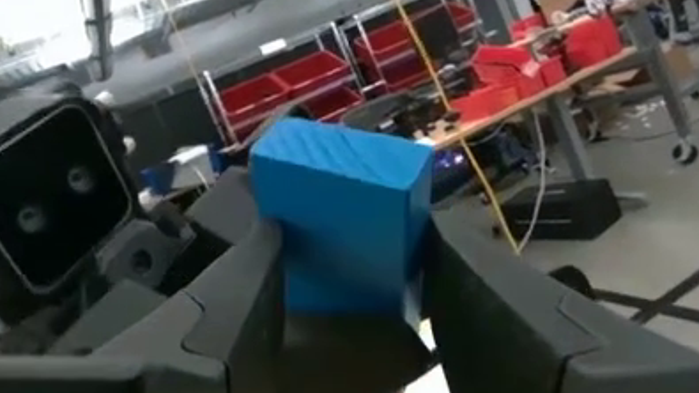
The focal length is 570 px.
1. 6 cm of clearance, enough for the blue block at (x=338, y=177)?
yes
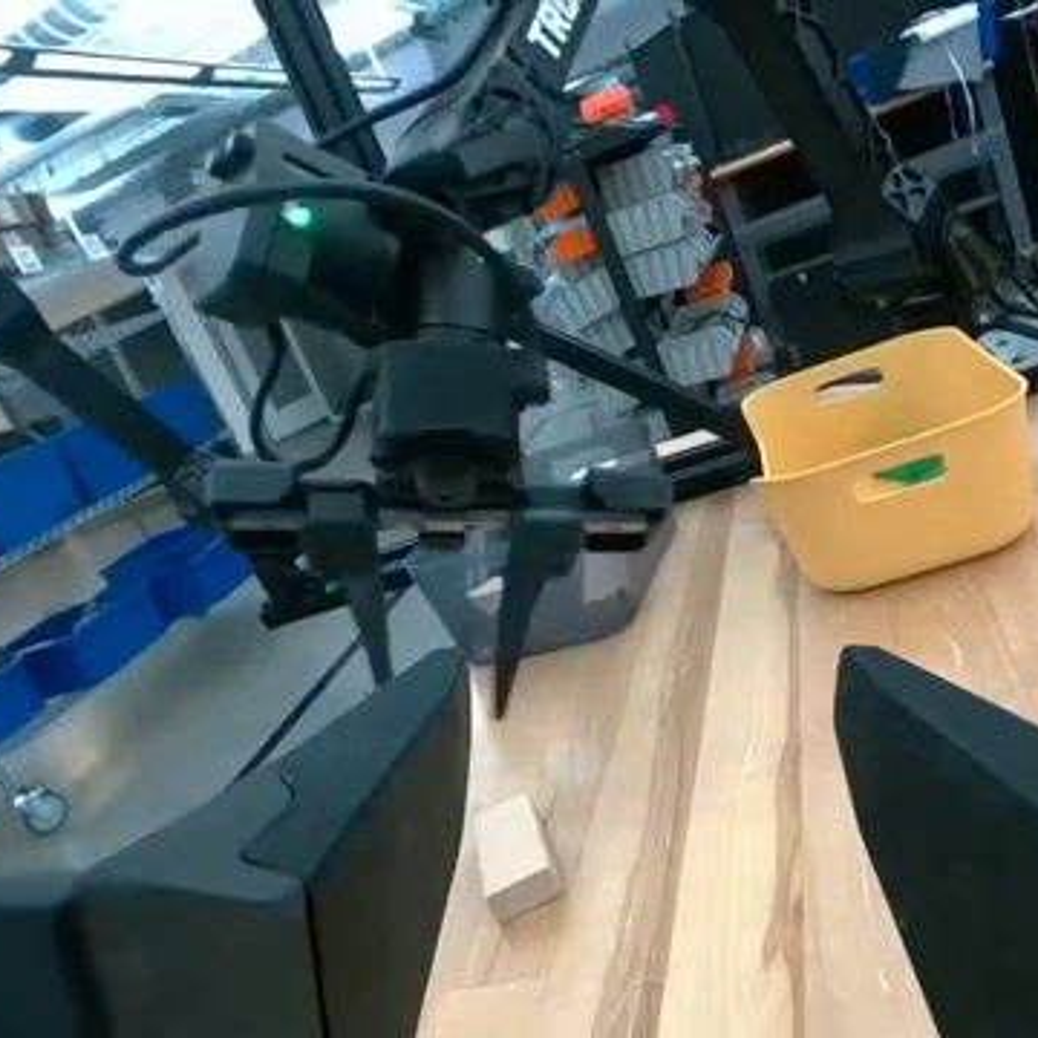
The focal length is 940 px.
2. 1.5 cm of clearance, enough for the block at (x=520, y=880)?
no
